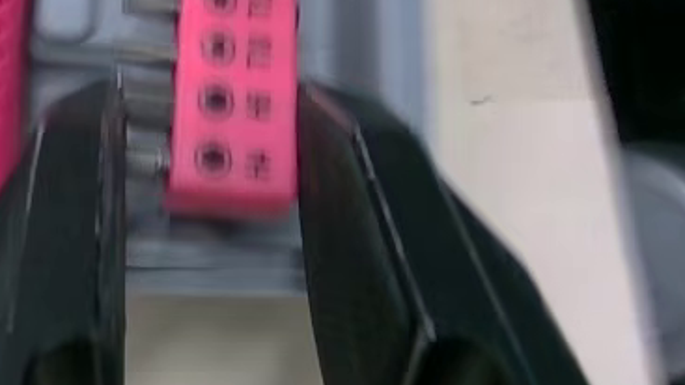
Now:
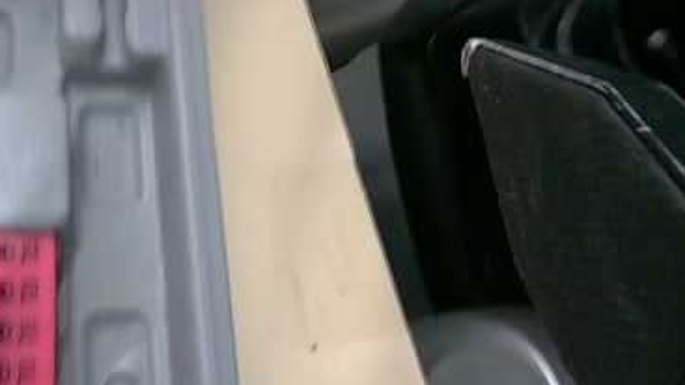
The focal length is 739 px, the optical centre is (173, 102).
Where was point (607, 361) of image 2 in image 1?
on the gripper
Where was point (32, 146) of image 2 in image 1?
out of view
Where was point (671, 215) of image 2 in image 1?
on the gripper
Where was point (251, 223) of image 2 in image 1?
out of view
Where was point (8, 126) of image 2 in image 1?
out of view
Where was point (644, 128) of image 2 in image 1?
on the gripper
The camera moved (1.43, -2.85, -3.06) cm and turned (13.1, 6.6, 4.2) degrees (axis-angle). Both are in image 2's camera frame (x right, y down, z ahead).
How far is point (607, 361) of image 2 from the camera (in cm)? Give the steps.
Same point in image 1: it moves with the camera, so can't triangulate
Depth: about 7.0 cm
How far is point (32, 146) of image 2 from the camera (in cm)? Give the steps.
Same point in image 1: out of view, so can't triangulate
Depth: about 15.4 cm
